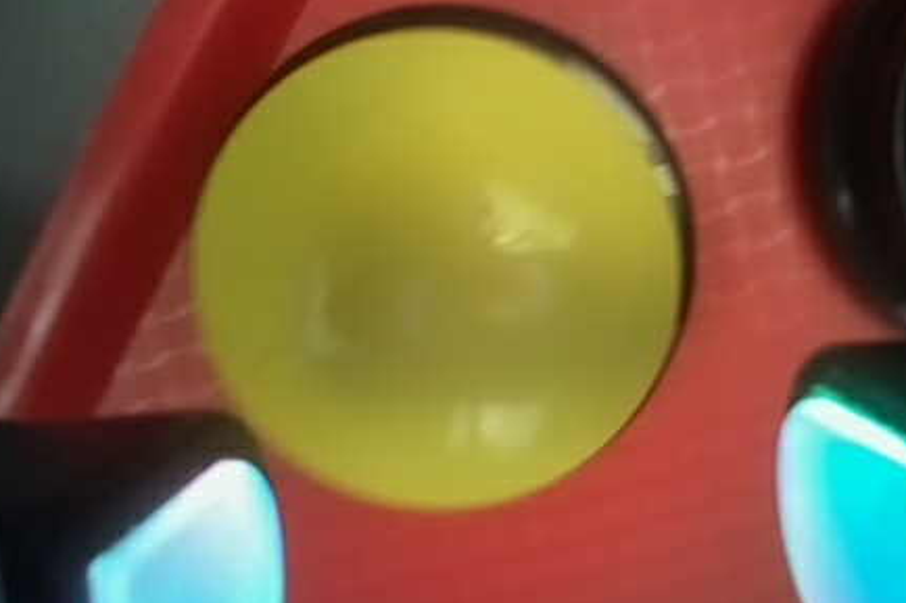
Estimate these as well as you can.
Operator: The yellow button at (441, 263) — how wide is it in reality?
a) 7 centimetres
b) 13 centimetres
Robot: a)
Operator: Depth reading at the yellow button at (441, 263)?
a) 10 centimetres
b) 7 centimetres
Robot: a)
